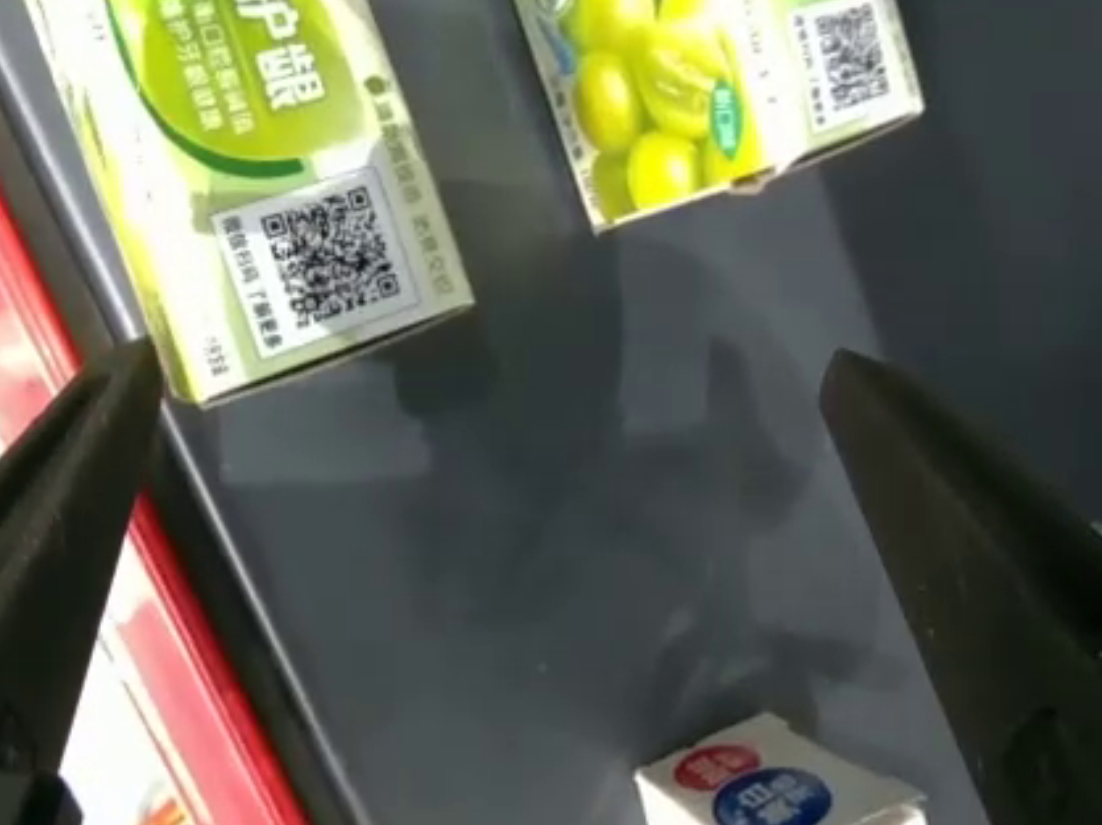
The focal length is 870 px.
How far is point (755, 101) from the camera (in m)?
0.14
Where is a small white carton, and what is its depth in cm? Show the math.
Position in the image: (773, 807)
Endpoints: (636, 785), (905, 785)
Size in pixels = 905 − 636 = 269 px
Real size ≈ 5.2 cm
Distance = focal length × real size / size in pixels = 870 × 5.2 / 269 = 16.8 cm
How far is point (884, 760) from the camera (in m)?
0.21
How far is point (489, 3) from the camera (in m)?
0.17
